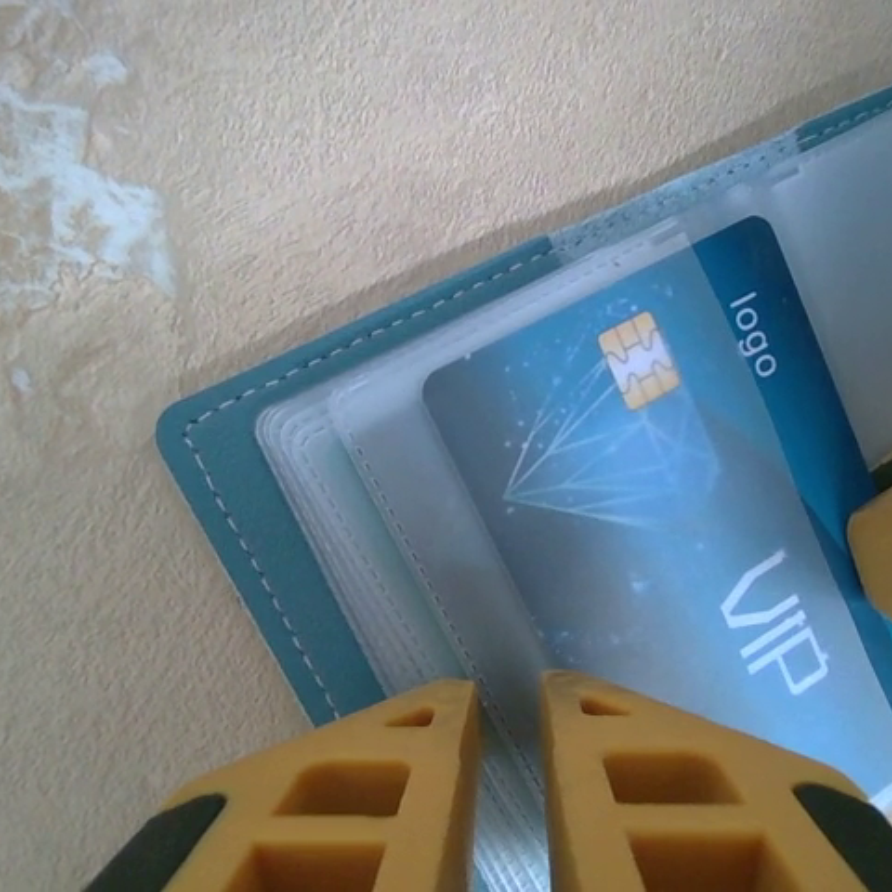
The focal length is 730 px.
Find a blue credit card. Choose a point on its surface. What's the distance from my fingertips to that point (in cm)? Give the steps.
Where the fingertips would meet: at (502, 705), depth ≈ 9.4 cm
Blue credit card: at (655, 450), depth ≈ 9.7 cm
Forward = object depth - fingertip depth = 9.7 - 9.4 = 0.3 cm
Right of the fingertips ≈ 2.0 cm
Down from the fingertips ≈ -3.3 cm
Distance = √(forward² + right² + down²) = √(0.3² + 2.0² + (-3.3)²) = 3.9 cm
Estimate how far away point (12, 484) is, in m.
0.09
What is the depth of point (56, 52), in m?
0.09
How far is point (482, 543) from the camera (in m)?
0.09
